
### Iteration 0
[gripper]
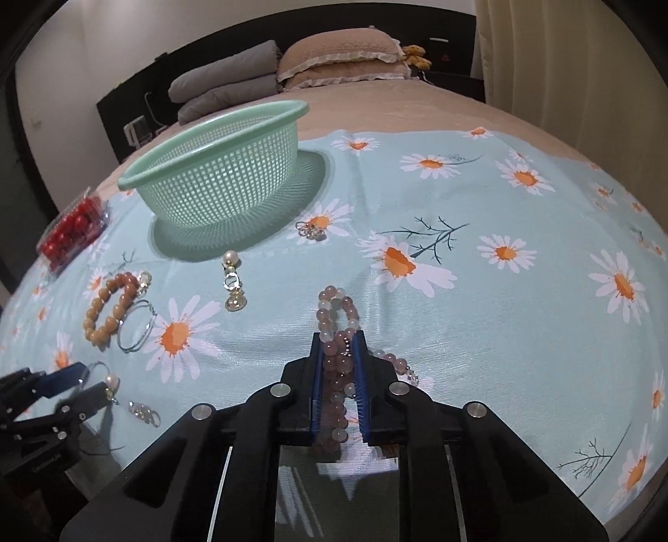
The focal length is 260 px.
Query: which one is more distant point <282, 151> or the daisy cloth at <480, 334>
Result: point <282, 151>
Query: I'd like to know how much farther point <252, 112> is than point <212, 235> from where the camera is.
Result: 6.1 cm
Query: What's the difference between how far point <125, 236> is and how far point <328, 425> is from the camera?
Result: 14.6 cm

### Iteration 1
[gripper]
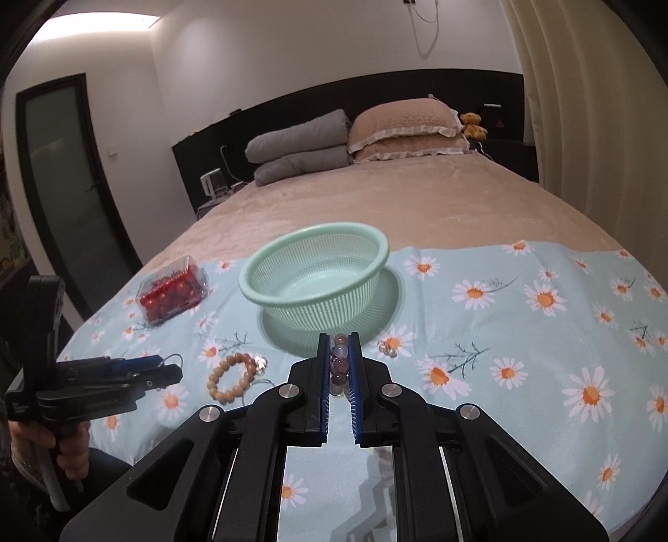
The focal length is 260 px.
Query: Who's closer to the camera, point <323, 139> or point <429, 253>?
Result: point <429, 253>
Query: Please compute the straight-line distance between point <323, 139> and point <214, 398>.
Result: 140.6 cm
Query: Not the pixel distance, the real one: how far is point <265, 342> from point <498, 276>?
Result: 34.6 cm
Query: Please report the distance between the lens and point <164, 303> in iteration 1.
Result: 44.2 cm
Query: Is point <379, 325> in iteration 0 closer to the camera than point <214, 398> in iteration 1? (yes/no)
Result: yes

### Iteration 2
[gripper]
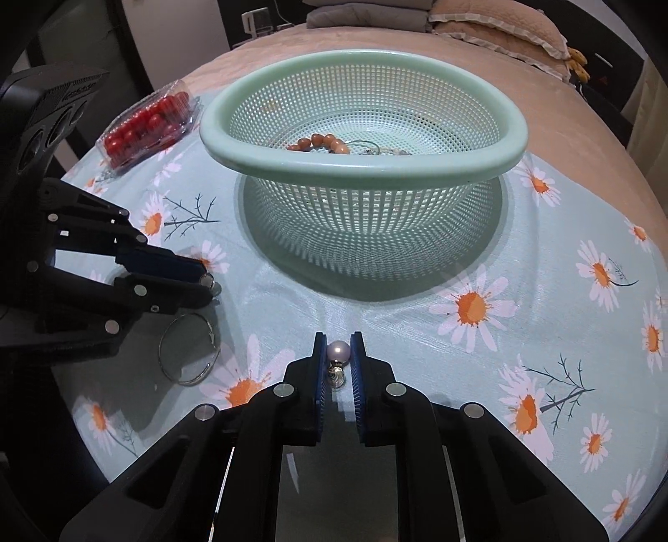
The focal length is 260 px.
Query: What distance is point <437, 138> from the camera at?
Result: 19.8 cm
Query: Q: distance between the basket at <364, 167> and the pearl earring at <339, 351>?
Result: 8.0 cm
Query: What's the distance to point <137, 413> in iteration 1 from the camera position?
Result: 25.4 cm

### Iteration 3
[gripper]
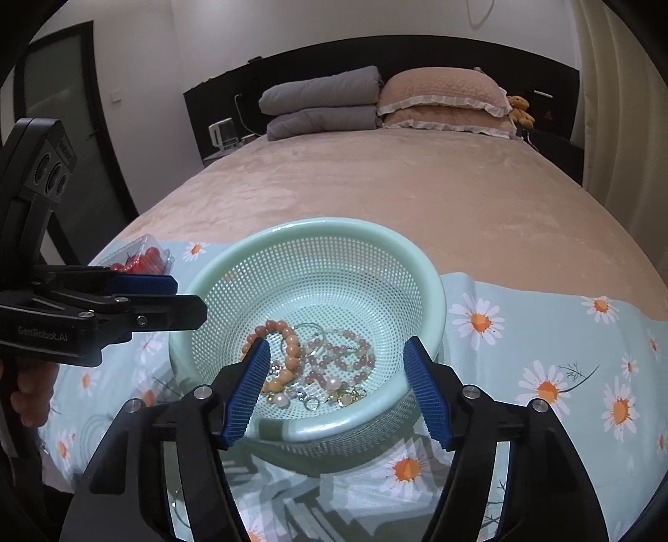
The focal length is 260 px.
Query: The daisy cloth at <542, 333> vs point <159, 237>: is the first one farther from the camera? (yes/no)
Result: no
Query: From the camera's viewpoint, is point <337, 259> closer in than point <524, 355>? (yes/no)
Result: no
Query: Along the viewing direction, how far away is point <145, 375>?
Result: 21.7 cm
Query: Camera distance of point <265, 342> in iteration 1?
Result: 33.8 cm
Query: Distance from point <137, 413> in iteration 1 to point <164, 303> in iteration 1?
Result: 24.5 cm

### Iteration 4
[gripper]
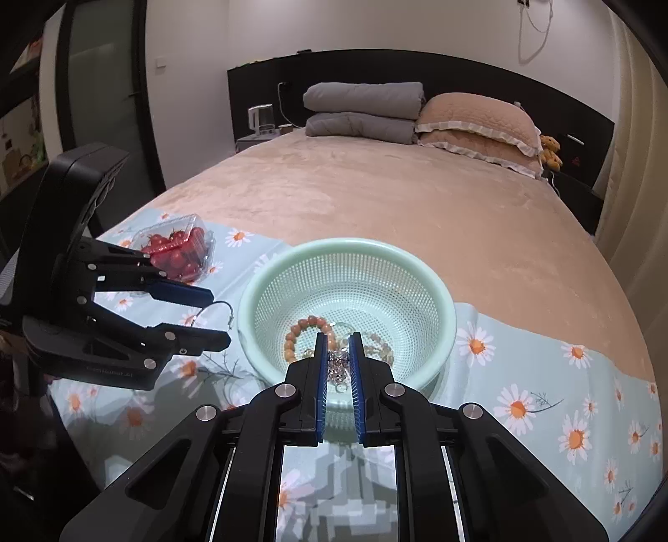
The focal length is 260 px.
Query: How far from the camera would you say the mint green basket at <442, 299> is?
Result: 24.1 cm
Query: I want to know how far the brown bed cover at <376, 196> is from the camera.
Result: 59.4 cm
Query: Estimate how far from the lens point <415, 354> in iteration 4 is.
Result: 26.7 cm
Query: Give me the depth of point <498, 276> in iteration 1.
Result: 31.8 cm

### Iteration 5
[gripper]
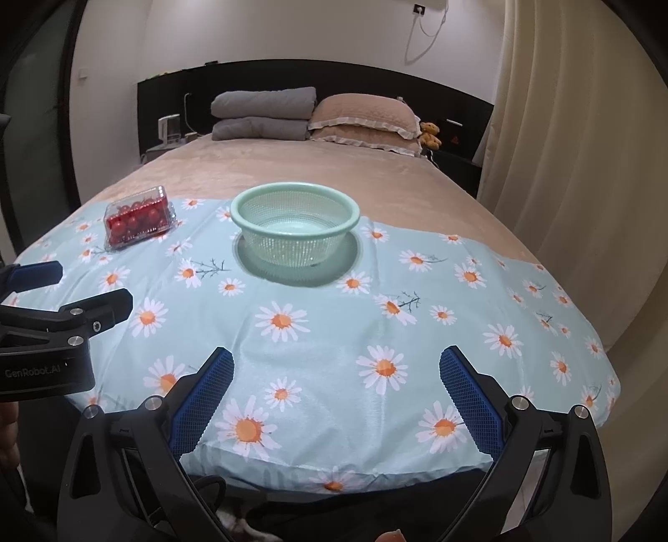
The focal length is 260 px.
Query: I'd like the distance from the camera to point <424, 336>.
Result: 31.2 cm
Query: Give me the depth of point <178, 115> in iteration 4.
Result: 140.8 cm
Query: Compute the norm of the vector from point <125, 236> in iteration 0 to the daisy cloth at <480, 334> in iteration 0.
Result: 36.9 cm
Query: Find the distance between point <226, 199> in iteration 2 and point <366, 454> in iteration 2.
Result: 20.1 cm
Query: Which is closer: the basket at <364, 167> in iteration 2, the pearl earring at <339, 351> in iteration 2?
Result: the basket
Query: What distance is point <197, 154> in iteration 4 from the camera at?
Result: 173.8 cm
